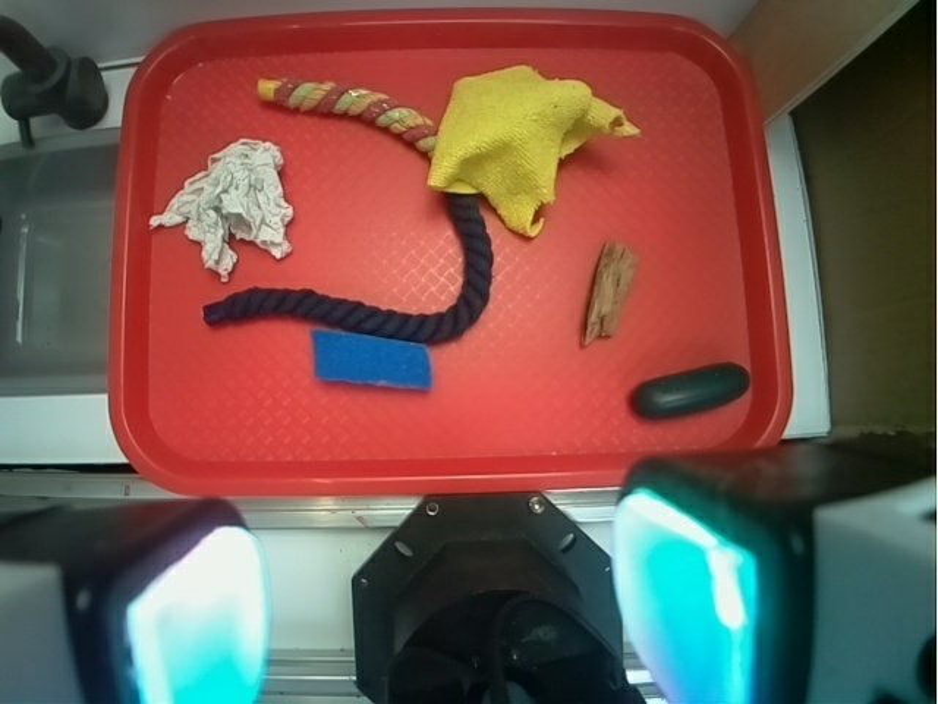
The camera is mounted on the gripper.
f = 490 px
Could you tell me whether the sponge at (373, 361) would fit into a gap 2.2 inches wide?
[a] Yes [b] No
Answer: a
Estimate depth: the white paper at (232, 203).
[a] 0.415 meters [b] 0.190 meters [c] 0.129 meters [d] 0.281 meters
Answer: d
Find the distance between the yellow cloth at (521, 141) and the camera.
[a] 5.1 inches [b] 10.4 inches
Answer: b
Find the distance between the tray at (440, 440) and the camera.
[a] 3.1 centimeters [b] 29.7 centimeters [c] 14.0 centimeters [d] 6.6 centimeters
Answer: b
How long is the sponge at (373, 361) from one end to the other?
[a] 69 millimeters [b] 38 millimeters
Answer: a
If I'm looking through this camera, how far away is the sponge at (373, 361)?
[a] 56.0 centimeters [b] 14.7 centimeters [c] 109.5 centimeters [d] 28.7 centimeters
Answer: d
